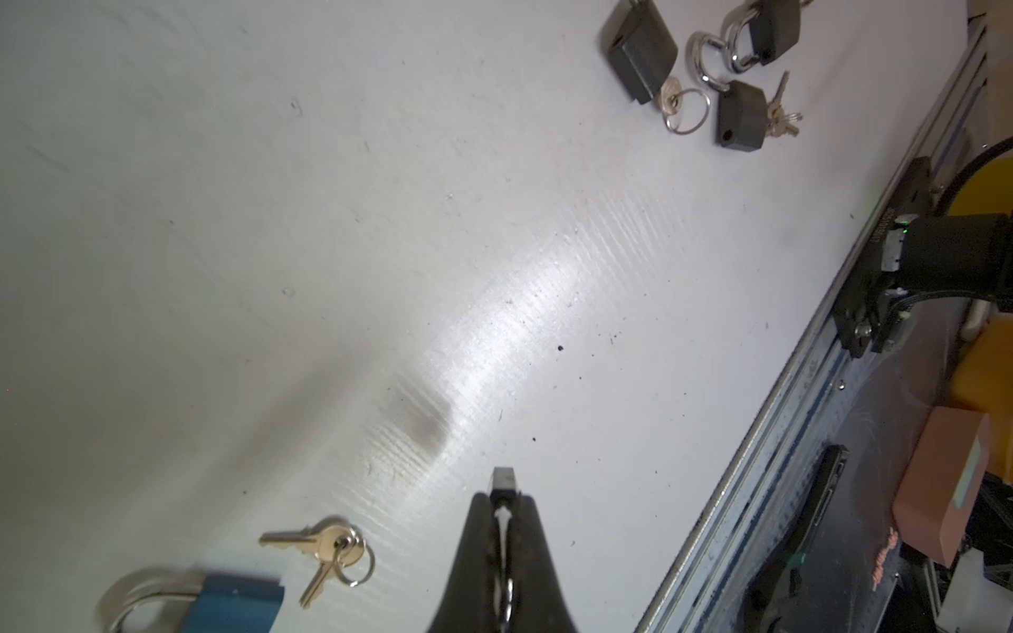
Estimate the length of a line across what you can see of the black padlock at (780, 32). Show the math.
True span ≈ 3.1 cm
Edges: (749, 32), (799, 32)
Span in the image = 799 - 749 = 50 px
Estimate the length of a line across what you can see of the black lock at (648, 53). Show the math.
True span ≈ 3.1 cm
Edges: (616, 35), (672, 67)
Span in the image = √((672 - 616)² + (67 - 35)²) = 64 px
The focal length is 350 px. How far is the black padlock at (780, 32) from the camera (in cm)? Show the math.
Distance = focal length · true span / span in the image = 350 · 3.1 / 50 = 21.7 cm
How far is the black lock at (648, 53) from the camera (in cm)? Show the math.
Distance = focal length · true span / span in the image = 350 · 3.1 / 64 = 17.0 cm
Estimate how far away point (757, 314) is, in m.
0.254
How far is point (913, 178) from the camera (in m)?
0.337
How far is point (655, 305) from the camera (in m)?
0.201
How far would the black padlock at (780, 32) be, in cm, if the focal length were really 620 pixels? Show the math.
Distance = focal length · true span / span in the image = 620 · 3.1 / 50 = 38.4 cm
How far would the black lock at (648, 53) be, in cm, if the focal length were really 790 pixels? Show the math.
Distance = focal length · true span / span in the image = 790 · 3.1 / 64 = 38.3 cm
